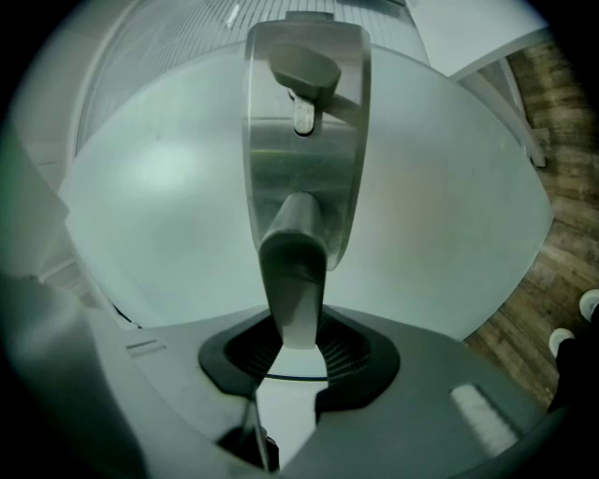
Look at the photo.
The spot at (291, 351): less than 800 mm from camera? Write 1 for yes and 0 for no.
1
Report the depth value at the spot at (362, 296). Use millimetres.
315 mm
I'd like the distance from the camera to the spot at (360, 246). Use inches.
10.9 in
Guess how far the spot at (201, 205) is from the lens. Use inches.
10.4 in
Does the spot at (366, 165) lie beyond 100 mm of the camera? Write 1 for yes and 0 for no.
1
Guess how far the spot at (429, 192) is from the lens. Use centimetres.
23.1 cm
